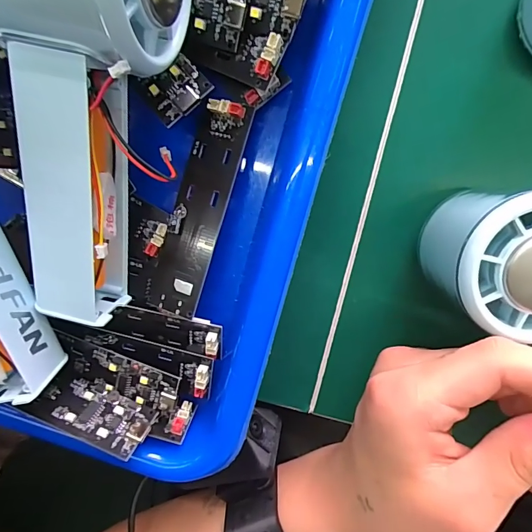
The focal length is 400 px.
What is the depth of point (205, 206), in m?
0.165
